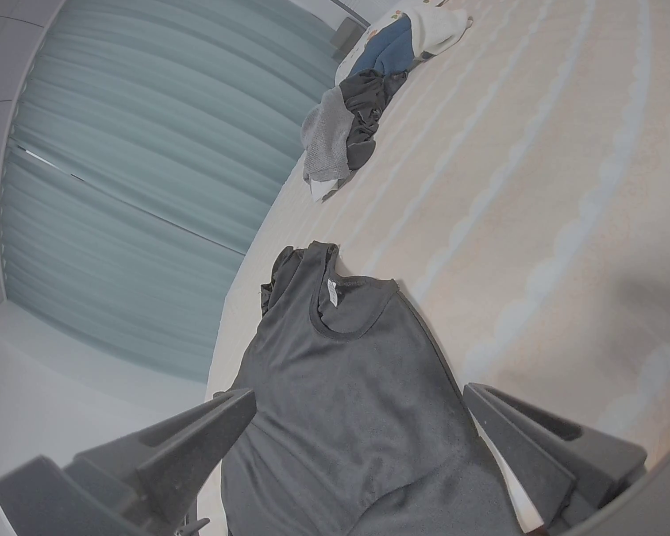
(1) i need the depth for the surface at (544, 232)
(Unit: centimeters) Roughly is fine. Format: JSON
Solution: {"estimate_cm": 10}
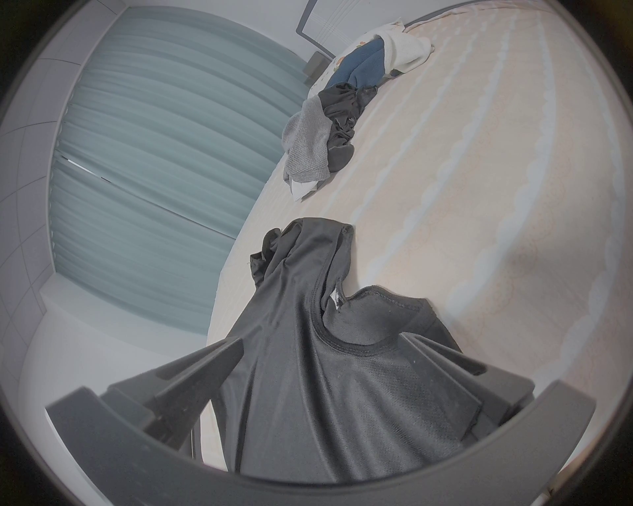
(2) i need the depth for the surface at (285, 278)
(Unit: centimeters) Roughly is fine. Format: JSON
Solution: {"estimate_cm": 28}
